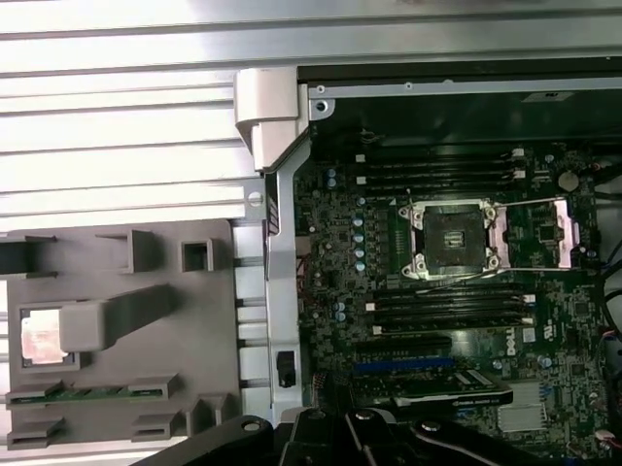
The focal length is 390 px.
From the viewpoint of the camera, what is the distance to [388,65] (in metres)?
0.215

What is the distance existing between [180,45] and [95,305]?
279 millimetres

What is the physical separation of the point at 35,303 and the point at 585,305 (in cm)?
52.5

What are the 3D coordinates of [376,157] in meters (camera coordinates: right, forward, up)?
(0.063, 0.363, 0.076)

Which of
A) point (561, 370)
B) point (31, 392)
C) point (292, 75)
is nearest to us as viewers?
point (292, 75)

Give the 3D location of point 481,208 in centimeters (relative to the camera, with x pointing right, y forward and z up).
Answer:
(16.3, 36.5, 2.9)

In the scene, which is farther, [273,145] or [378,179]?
[378,179]

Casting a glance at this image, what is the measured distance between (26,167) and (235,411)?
1.042 ft

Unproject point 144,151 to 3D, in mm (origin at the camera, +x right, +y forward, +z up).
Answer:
(-165, 381, 86)

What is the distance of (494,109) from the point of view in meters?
0.257

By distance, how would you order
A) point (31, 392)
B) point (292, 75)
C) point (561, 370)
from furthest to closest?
point (561, 370) > point (31, 392) > point (292, 75)

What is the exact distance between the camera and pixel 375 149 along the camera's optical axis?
0.364 metres

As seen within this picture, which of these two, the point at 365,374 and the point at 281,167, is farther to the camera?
the point at 365,374

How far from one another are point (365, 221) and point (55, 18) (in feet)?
1.214

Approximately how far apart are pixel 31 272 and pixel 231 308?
0.197 meters

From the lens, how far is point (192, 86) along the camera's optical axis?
384 millimetres

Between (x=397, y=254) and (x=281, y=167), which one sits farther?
(x=397, y=254)

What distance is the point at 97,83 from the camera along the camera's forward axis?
382 mm

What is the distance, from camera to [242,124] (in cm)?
22.2

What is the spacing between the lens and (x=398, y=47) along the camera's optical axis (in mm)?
387

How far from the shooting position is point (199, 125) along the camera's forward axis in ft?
1.254

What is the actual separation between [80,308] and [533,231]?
384 mm

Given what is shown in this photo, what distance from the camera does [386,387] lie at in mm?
307
